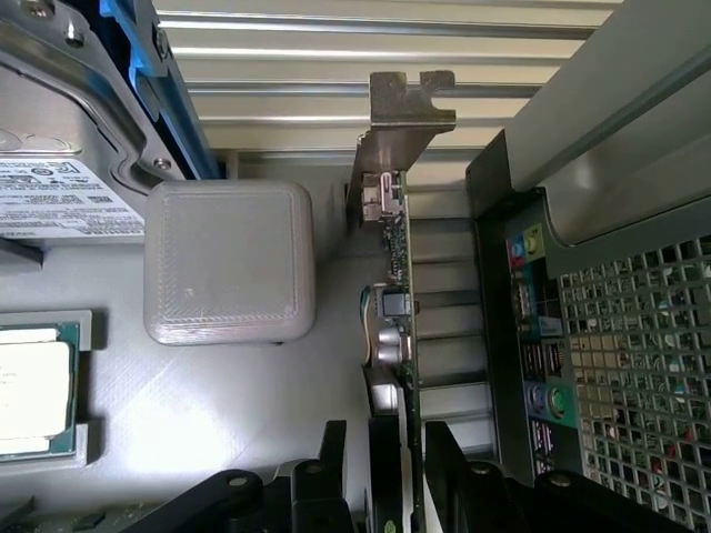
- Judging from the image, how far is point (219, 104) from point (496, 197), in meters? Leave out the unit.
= 0.150
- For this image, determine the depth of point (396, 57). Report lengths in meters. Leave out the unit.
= 0.249
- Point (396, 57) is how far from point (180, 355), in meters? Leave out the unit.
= 0.198
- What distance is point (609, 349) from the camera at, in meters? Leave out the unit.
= 0.150
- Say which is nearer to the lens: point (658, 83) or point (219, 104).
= point (658, 83)
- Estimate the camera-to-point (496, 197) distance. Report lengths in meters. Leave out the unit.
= 0.198
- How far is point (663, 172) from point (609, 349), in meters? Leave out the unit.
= 0.062
